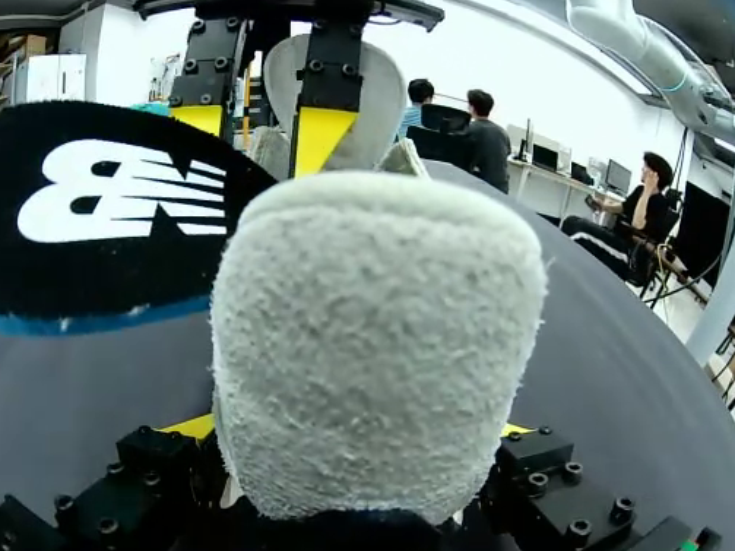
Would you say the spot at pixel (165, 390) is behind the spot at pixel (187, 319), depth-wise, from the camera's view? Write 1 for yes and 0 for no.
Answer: 0
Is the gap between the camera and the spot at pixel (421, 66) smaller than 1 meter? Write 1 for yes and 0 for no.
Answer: 0
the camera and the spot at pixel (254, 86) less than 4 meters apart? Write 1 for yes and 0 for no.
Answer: 1
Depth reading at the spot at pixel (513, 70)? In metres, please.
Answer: Estimated at 2.64 meters.
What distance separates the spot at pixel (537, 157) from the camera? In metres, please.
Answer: Its depth is about 2.87 meters.
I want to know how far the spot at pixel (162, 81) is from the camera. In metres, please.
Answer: Looks like 2.37 meters.
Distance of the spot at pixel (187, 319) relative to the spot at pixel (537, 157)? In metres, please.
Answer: I'd say 3.62 meters.
